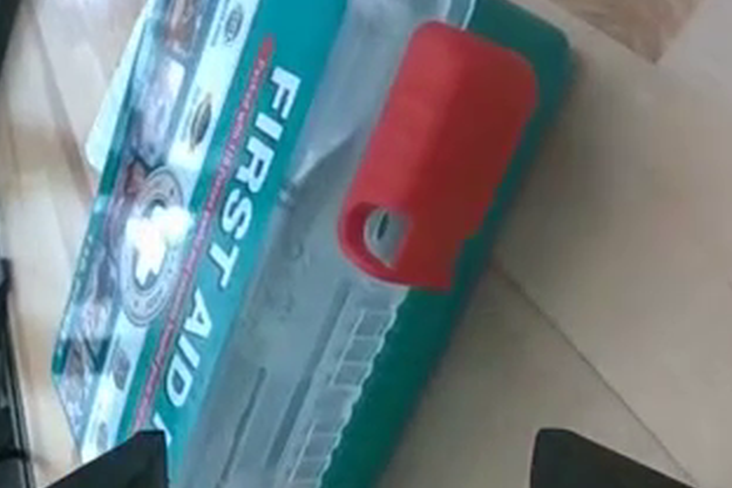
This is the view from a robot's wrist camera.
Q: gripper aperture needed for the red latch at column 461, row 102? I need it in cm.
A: 2
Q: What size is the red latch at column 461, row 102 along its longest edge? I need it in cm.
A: 4
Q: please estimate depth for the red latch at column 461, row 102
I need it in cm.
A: 11
